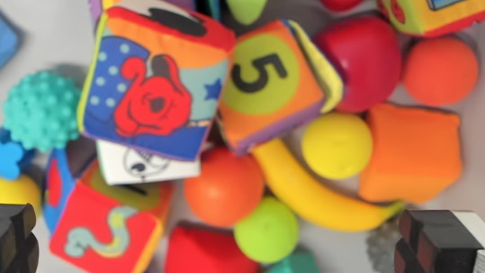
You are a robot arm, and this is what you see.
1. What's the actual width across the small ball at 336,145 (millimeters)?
My estimate is 62 millimeters.
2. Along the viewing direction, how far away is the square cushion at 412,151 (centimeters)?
Roughly 41.9 centimeters.
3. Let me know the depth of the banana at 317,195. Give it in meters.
Depth: 0.430 meters.
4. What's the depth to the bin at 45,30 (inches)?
Its depth is about 16.4 inches.
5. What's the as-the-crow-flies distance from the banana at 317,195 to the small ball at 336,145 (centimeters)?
Somewhere around 6.4 centimeters.
